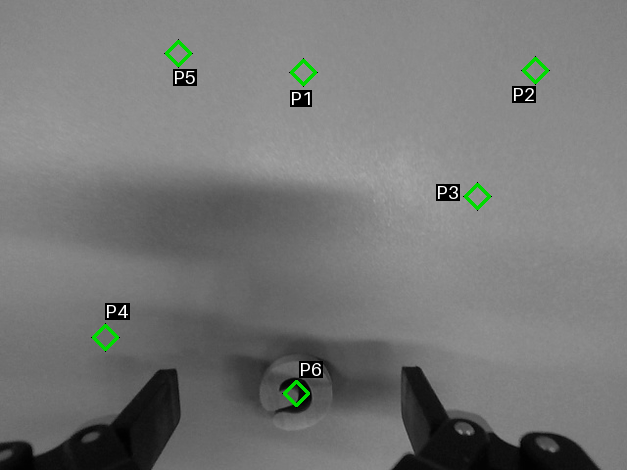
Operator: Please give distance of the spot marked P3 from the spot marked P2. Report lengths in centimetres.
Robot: 5.9 centimeters
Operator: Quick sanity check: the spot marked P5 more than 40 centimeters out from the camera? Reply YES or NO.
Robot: NO
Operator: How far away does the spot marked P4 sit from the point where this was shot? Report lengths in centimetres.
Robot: 16.7 centimeters
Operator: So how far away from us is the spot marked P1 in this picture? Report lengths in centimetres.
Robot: 16.0 centimeters
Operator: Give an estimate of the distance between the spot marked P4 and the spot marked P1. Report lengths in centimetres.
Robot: 14.5 centimeters
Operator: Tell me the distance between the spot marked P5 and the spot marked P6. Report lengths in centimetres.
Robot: 15.4 centimeters
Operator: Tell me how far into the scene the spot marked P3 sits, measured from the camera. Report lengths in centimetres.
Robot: 16.7 centimeters
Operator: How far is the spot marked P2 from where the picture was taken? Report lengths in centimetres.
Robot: 16.3 centimeters
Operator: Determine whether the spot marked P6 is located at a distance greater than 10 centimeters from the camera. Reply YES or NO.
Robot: YES
